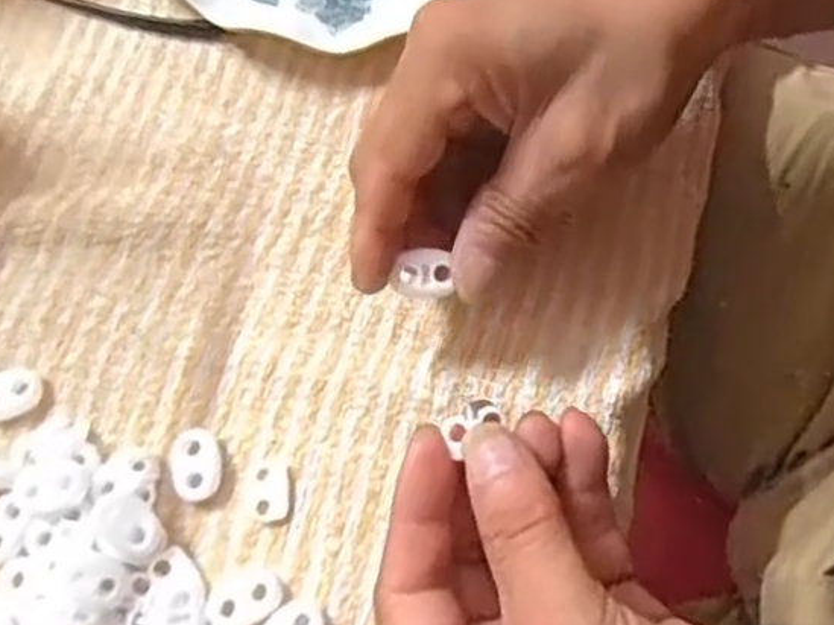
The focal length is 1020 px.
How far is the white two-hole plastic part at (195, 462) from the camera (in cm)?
32.8
